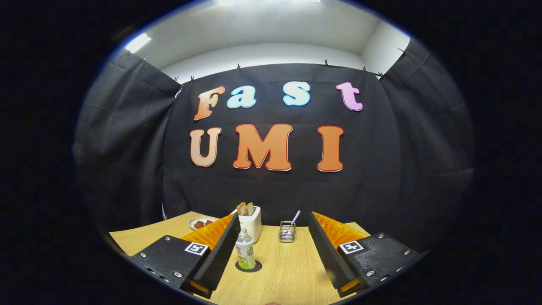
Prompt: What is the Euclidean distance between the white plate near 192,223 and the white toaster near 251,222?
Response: 43.4 cm.

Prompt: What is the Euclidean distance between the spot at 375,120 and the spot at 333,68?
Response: 62.5 cm.

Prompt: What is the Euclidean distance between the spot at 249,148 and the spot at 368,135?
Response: 76.1 cm.

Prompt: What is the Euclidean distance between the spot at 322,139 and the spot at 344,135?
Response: 14.9 cm.

